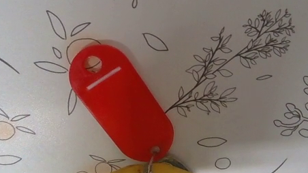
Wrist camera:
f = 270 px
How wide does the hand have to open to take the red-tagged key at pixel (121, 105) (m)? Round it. 0.02 meters.
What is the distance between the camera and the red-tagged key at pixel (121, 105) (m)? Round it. 0.10 meters.
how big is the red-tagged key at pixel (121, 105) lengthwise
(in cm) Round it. 5 centimeters.
